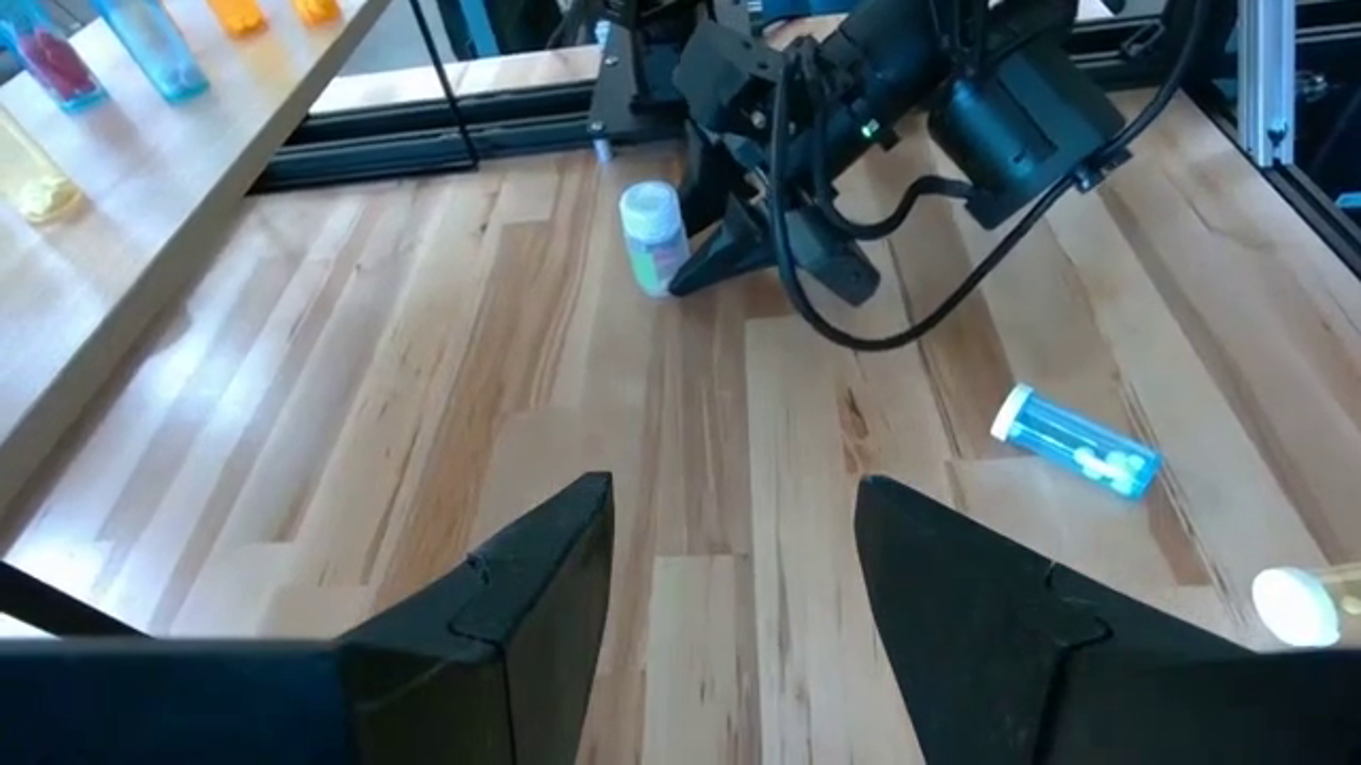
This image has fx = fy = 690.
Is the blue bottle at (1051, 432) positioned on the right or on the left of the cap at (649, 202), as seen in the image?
right

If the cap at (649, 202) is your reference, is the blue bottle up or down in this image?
down

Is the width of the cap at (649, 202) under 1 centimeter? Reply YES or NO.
NO

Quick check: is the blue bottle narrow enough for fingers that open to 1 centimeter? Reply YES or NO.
NO

